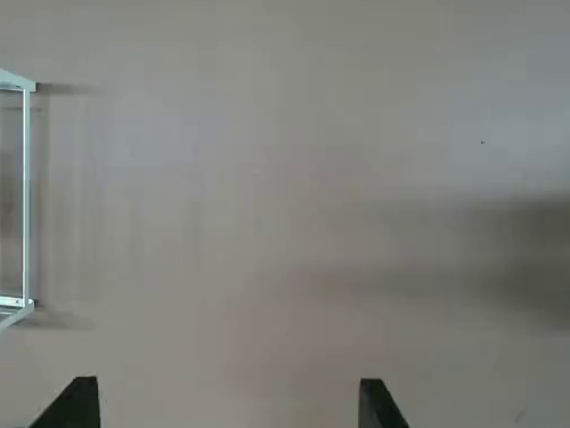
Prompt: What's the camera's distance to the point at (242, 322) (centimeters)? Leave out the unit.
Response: 61.5

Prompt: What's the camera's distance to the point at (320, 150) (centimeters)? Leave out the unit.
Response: 59.6

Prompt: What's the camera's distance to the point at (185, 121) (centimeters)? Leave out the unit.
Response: 58.6

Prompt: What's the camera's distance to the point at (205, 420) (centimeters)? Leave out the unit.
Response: 62.7

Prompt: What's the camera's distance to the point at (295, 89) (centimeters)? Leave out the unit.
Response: 58.7

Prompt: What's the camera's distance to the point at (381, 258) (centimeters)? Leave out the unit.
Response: 61.4

